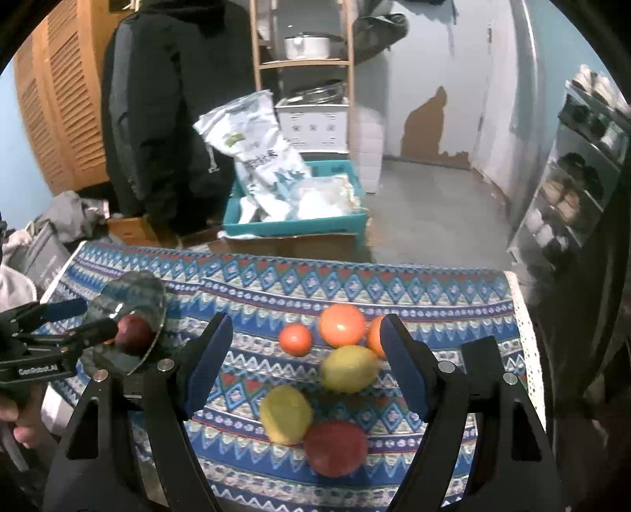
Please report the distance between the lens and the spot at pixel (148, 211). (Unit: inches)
Maybe 25.0 inches.
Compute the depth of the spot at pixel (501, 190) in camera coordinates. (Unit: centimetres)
Approximately 118.8 centimetres.
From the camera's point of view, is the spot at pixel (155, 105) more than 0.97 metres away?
no
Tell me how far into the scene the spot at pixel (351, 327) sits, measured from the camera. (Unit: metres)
It's about 0.310 metres away.
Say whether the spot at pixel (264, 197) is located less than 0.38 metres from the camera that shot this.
no
